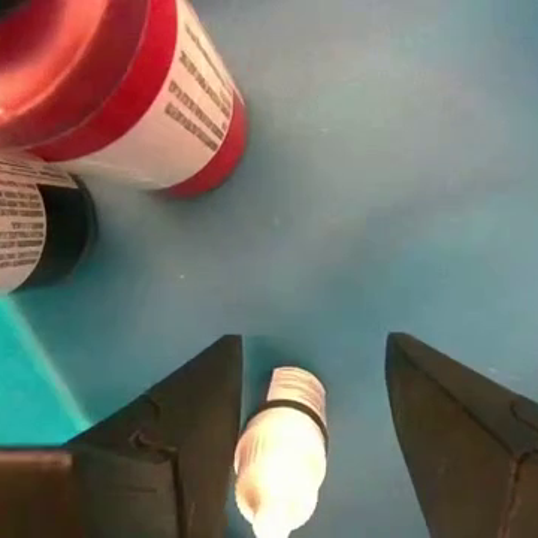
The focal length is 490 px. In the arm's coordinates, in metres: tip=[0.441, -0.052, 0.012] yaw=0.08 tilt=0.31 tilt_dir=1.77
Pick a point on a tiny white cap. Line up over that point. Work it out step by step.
Tiny white cap: pixel (281, 446)
Spot straight below the gripper: (315, 345)
Offset right in the picture: about -0.008 m
Offset up in the picture: about -0.010 m
Picture right, in the arm's axes = (cos(yaw), sin(yaw)) = (cos(0.08), sin(0.08)) = (0.997, 0.080)
Picture up, in the arm's axes = (-sin(yaw), cos(yaw)) = (-0.080, 0.997)
Move = offset right * picture right + offset up * picture up = -0.008 * (0.997, 0.080) + (-0.010) * (-0.080, 0.997) = (-0.007, -0.011) m
Target = tip + move = (0.441, -0.052) + (-0.007, -0.011) = (0.434, -0.063) m
Length of the move = sqrt((-0.007)^2 + (-0.011)^2) = 0.013 m
Lined up before the move (within 0.02 m)? 0.013 < 0.02, so yes
